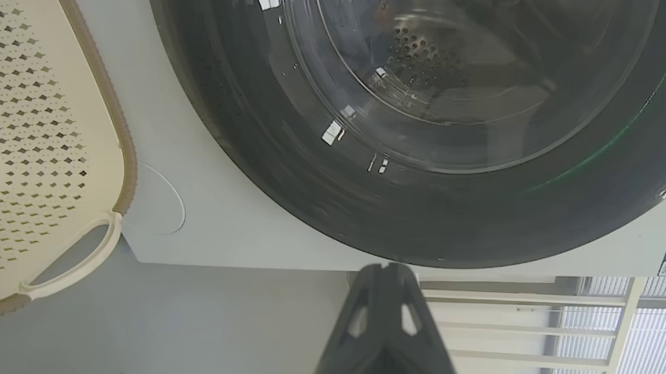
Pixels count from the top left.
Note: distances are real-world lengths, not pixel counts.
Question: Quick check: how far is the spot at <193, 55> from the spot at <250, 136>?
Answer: about 7.8 centimeters

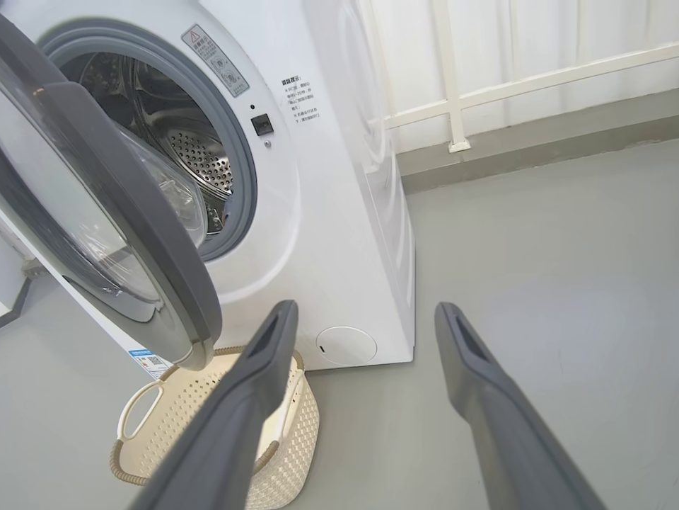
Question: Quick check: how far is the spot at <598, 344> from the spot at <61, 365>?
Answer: about 130.6 centimeters

